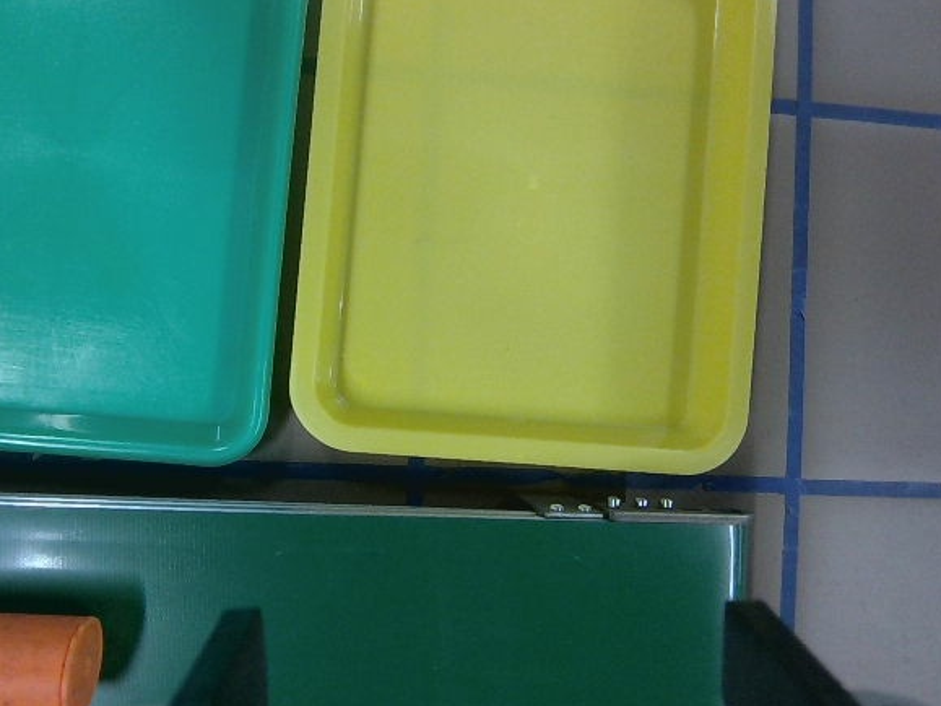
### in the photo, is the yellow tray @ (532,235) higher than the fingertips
yes

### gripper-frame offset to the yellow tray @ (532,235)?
47 mm to the right, 92 mm up, 306 mm forward

